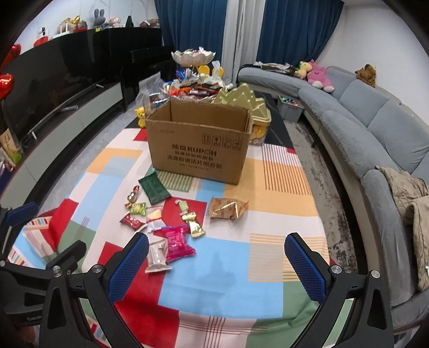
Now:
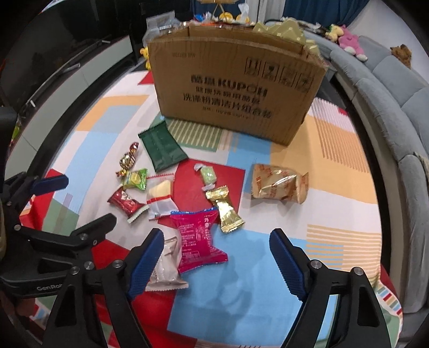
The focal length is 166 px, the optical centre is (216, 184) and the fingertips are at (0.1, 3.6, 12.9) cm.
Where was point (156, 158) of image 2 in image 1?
[151, 196]
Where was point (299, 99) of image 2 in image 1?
[236, 154]
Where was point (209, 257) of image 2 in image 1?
[185, 252]
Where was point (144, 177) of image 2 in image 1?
[144, 207]
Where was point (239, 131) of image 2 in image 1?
[204, 177]
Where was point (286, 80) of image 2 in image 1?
[226, 145]
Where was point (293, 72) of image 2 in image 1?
[229, 140]
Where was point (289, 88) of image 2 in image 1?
[229, 149]
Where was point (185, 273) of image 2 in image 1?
[170, 261]
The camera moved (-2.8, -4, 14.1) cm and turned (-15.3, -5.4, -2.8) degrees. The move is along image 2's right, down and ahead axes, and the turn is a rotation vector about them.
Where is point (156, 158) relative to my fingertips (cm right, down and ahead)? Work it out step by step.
Match in image 1: (151, 196)
Lens distortion: too large to triangulate
Depth by eye ≈ 23.5 cm
Right of the camera ≈ -9.0 cm
Down from the camera ≈ -4.0 cm
From the fingertips = (right, down, depth) − fingertips = (-9.0, -4.0, 23.5) − (0.1, 3.6, 12.9) = (-9.1, -7.6, 10.6) cm
Would closing now pinch that exact spot? no
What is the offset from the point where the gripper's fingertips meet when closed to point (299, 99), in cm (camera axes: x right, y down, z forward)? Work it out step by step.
Match in image 1: (236, 154)
Lens distortion: too large to triangulate
Depth by eye ≈ 16.8 cm
Right of the camera ≈ 10.4 cm
Down from the camera ≈ -10.7 cm
From the fingertips = (right, down, depth) − fingertips = (10.4, -10.7, 16.8) − (0.1, 3.6, 12.9) = (10.3, -14.3, 3.9) cm
Would closing now pinch that exact spot? no
